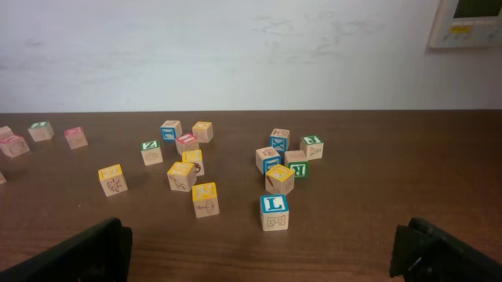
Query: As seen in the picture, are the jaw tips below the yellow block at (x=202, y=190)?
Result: Yep.
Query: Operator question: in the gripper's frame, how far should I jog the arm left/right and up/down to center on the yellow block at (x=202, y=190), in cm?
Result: Shift 6.2 centimetres left and 12.7 centimetres down.
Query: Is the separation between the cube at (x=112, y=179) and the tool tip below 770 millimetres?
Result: yep
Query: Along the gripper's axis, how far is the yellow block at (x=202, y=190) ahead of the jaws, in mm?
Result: 203 millimetres in the pointing direction.
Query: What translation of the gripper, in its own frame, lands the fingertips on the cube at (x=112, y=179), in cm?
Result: Go 20.2 centimetres left, 13.7 centimetres down and 24.2 centimetres forward.
